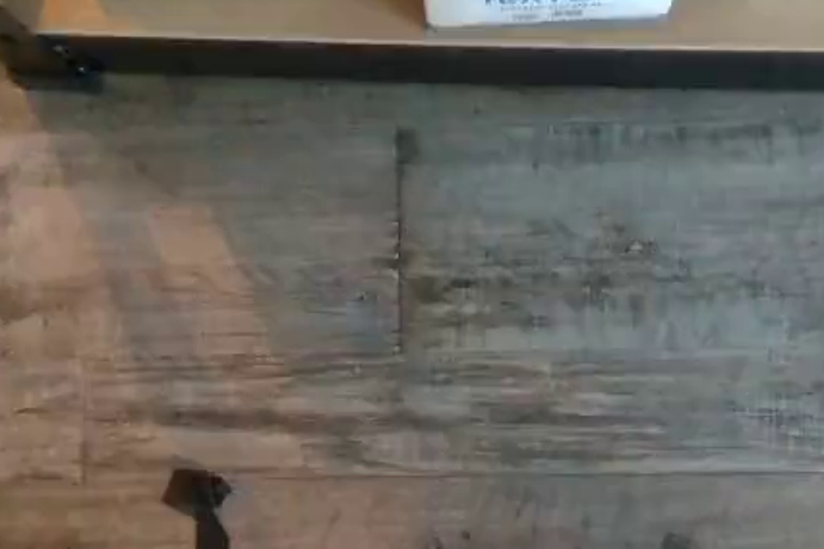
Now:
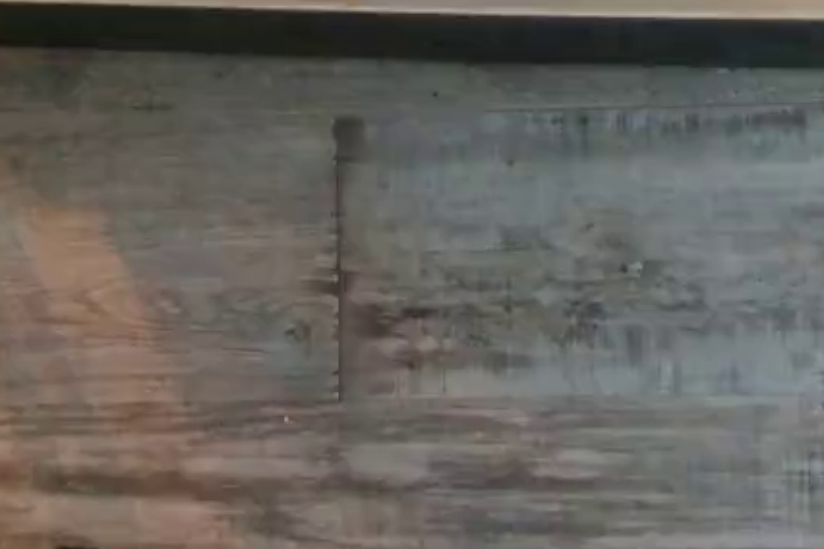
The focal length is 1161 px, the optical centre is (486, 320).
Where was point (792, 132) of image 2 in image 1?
[760, 141]
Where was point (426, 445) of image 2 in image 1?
[469, 388]
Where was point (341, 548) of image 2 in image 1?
[401, 471]
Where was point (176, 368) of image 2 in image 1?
[270, 327]
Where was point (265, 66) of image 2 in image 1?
[341, 88]
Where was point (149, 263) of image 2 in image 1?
[248, 245]
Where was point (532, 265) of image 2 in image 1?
[554, 246]
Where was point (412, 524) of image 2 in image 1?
[459, 452]
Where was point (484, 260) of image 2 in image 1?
[515, 241]
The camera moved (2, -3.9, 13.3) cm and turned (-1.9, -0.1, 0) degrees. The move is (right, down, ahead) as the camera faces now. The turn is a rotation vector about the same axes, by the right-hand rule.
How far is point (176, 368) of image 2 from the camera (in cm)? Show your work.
Match in image 1: (270, 327)
Lens distortion: small
With the camera's turn undone = (270, 327) rotated by (1.9, 0.1, 0) degrees = (272, 288)
Parallax in x = 272 - 176 = 96 px
Pixels from centre = 272 - 486 = -214 px
Depth = (focal length · move right - pixels from centre · move ahead) / parallax = (1161 · 2 - (-214) · 13.3) / 96 = (2322 - (-2846.2)) / 96 = 5168.2 / 96 = 53.8 cm
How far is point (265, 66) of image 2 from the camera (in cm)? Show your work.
Match in image 1: (341, 88)
Lens distortion: small
With the camera's turn undone = (341, 88) rotated by (1.9, 0.1, 0) degrees = (342, 48)
Parallax in x = 342 - 265 = 77 px
Pixels from centre = 342 - 486 = -144 px
Depth = (focal length · move right - pixels from centre · move ahead) / parallax = (1161 · 2 - (-144) · 13.3) / 77 = (2322 - (-1915.2)) / 77 = 4237.2 / 77 = 55.0 cm
